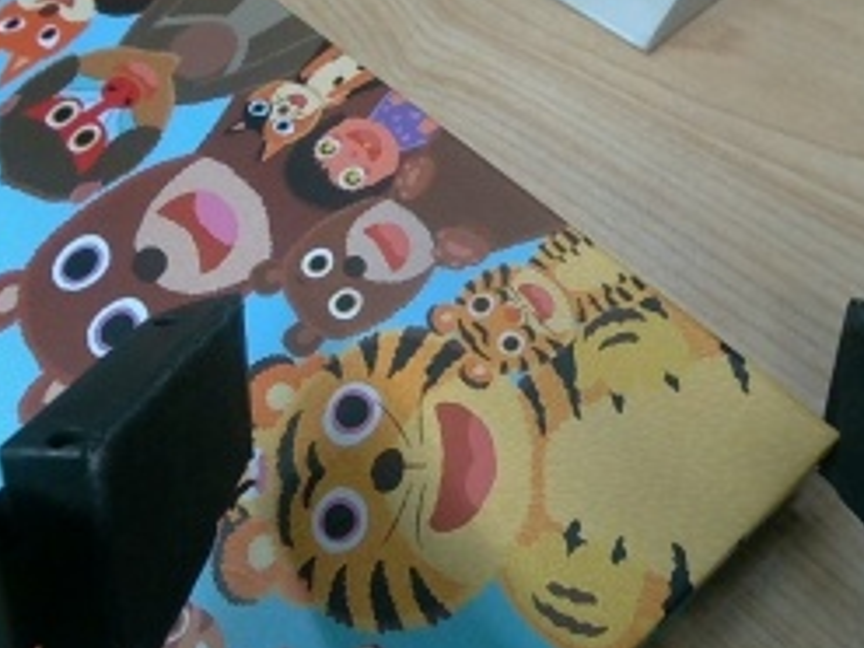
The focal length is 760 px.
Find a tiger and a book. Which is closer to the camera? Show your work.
Tiger: at (376, 527), depth ≈ 10.6 cm
Book: at (57, 141), depth ≈ 15.4 cm
Comparison: 10.6 < 15.4
Closer: tiger
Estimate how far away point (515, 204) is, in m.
0.130
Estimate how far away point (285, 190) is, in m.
0.139
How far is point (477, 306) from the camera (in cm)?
12.1
